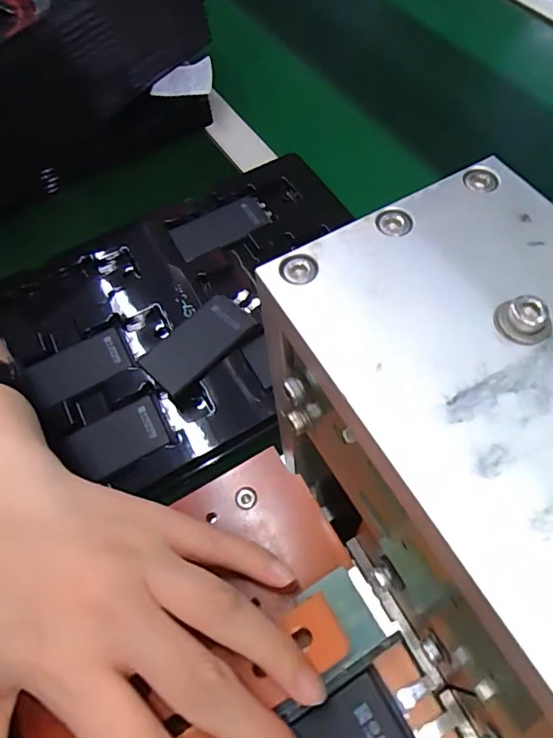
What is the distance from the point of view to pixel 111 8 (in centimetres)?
45.8

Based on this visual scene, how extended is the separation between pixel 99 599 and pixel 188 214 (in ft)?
1.163

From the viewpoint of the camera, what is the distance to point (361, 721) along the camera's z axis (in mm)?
195

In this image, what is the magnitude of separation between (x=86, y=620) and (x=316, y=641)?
0.273ft

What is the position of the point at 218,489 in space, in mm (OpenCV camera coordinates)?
(-26, 55, 242)

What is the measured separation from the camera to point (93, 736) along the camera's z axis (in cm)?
17.1

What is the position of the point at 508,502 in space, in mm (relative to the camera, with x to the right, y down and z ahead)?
(45, 26, 101)

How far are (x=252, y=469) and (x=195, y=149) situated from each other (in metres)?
0.409

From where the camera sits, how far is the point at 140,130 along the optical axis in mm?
510

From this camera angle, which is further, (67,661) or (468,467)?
(67,661)

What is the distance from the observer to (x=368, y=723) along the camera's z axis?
0.194 meters

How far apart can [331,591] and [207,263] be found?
29.4cm

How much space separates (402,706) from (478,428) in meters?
0.144

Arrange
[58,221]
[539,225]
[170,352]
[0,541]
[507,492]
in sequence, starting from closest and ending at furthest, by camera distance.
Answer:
1. [507,492]
2. [539,225]
3. [0,541]
4. [170,352]
5. [58,221]

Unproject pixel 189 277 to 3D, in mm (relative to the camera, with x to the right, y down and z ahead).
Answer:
(-73, -78, 429)

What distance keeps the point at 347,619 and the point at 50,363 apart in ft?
0.964

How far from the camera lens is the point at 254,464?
0.808 ft

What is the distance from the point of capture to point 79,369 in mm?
391

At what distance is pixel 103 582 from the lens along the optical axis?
0.187 m

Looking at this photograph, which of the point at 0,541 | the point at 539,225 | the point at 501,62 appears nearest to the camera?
the point at 539,225

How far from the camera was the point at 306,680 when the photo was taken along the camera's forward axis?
18.7cm

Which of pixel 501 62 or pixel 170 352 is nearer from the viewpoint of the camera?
pixel 170 352
